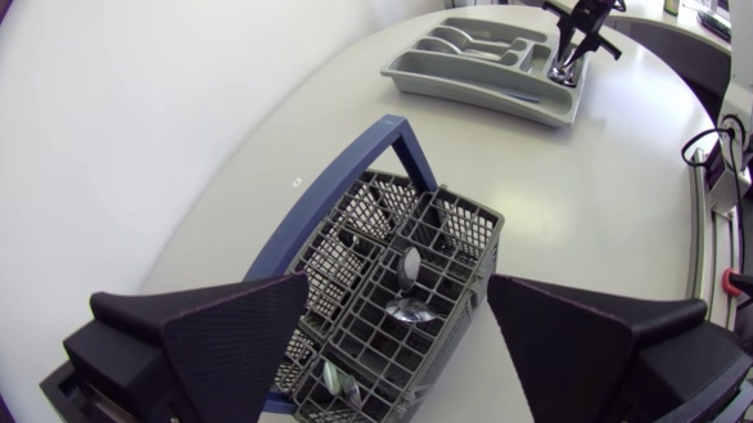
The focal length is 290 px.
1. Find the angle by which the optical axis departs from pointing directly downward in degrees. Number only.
38
